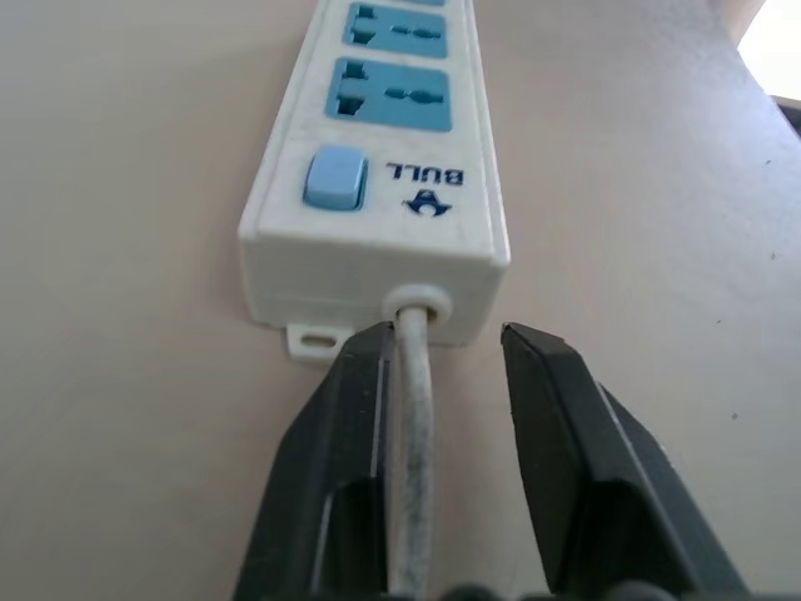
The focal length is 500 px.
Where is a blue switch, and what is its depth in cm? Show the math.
Pixel: (338, 172)
Opposite edges: (308, 173), (365, 182)
Size in pixels = sqrt((365 - 308)^2 + (182 - 173)^2) = 58 px
Real size: about 1.2 cm
Distance = focal length * real size / size in pixels = 500 * 1.2 / 58 = 10.3 cm
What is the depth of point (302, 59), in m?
0.134
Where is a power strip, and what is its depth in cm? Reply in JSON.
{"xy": [373, 213], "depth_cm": 9.8}
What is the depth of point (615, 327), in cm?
13.5
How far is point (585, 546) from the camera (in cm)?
6.3
